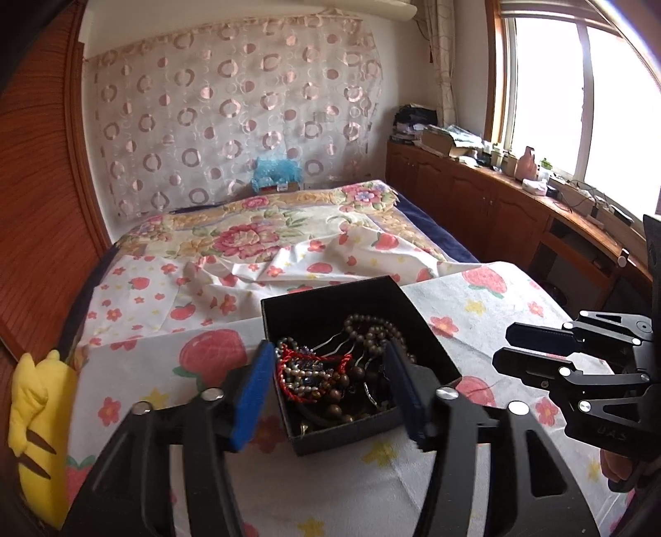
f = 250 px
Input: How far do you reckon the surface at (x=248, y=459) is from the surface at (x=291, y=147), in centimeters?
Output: 203.1 centimeters.
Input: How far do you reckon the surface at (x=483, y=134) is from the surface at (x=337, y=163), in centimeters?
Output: 121.9 centimeters.
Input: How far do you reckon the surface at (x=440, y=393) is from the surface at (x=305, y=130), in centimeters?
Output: 205.8 centimeters.
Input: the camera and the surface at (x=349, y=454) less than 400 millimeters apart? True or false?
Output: True.
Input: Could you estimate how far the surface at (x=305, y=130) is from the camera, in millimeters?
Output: 1726 millimeters.
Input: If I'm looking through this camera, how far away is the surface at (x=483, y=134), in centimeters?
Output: 143.0 centimeters.
